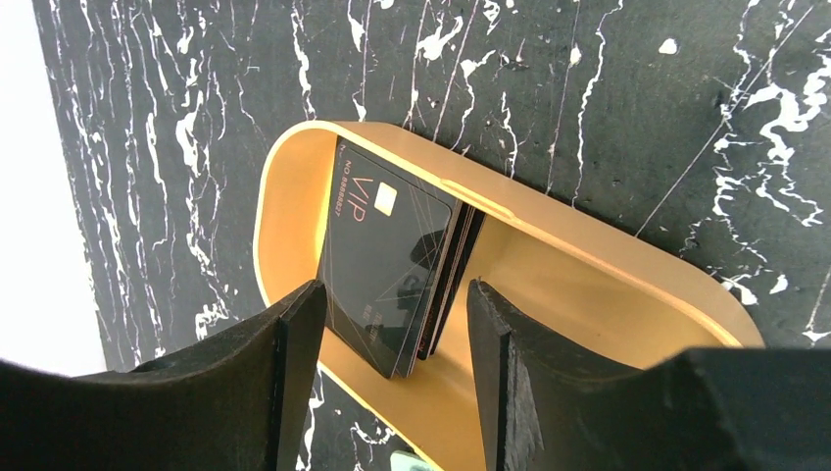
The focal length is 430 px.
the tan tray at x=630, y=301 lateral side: right
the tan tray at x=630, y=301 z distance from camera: 14.1 cm
